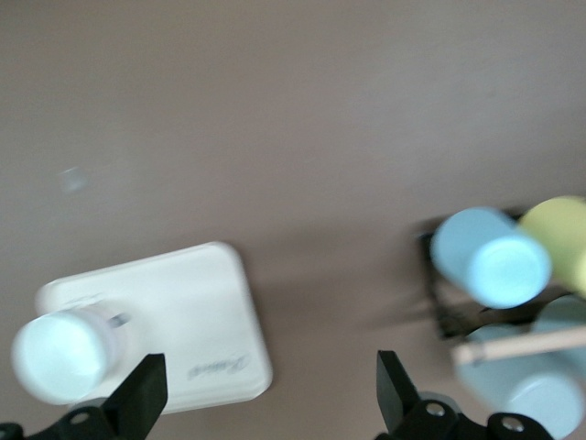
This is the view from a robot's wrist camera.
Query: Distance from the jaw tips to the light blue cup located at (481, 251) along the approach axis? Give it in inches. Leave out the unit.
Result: 4.4
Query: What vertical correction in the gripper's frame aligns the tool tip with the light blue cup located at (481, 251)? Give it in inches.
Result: 1.2 up
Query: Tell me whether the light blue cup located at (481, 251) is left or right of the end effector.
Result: right
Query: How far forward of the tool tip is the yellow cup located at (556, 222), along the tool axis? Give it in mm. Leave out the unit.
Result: 143
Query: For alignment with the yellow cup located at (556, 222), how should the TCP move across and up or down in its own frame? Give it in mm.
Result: 233 to the right, then 51 up
